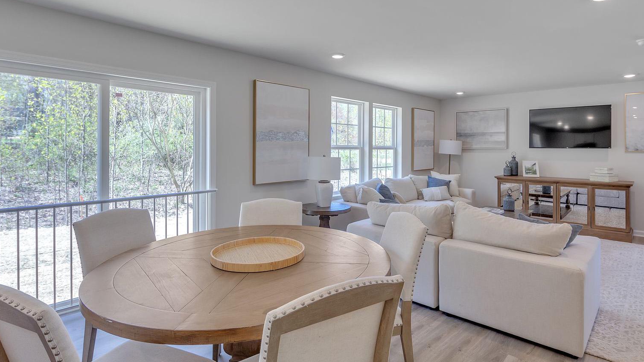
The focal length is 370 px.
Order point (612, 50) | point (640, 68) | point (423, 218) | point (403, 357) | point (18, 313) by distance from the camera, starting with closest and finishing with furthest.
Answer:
point (18, 313), point (403, 357), point (423, 218), point (612, 50), point (640, 68)

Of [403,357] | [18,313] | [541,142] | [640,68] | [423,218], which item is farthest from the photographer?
[541,142]

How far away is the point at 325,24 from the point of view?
3.09m

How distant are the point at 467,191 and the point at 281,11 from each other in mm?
4516

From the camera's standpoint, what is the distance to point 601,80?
16.4 feet

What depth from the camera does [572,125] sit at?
5.53 metres

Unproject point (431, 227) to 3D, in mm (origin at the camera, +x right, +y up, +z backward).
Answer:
(859, -363, -2810)

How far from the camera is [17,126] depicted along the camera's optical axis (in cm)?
286

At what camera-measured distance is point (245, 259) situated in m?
1.80

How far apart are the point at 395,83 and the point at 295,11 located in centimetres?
304

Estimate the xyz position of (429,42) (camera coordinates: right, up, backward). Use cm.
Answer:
(103, 131, -348)

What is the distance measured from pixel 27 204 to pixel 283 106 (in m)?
2.46

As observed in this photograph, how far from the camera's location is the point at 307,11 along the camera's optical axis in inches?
111

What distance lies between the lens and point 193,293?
1.41 metres

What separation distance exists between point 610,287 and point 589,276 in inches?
54.9

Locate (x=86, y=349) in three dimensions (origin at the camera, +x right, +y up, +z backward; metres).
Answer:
(-1.14, -0.83, -1.92)

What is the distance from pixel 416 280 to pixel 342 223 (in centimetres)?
207

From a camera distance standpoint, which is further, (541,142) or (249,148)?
(541,142)

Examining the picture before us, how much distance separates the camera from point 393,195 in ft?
16.5

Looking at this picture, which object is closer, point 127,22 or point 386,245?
point 386,245

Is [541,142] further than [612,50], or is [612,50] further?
[541,142]

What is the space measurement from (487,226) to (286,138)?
2606 millimetres

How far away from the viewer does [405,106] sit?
6.31 m
